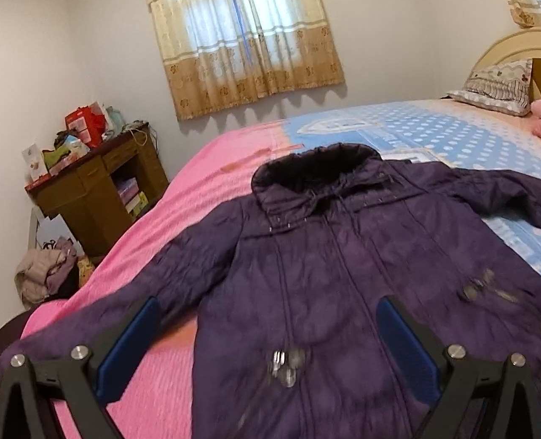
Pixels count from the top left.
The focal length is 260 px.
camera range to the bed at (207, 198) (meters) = 0.6
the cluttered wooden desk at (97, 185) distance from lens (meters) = 1.3
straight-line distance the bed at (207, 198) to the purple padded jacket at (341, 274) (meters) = 0.4
